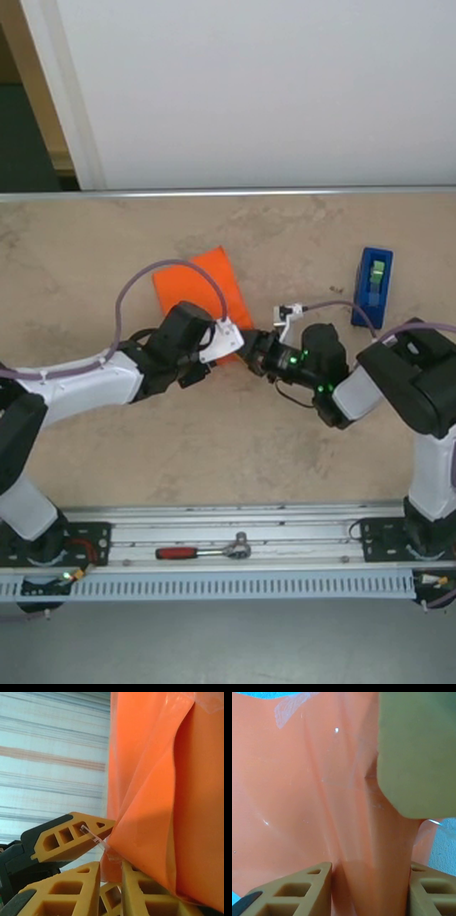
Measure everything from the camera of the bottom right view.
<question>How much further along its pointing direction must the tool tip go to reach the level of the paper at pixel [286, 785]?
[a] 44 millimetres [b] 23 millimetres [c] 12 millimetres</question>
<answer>[a] 44 millimetres</answer>
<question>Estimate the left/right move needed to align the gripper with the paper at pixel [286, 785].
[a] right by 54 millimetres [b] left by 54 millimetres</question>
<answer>[b] left by 54 millimetres</answer>
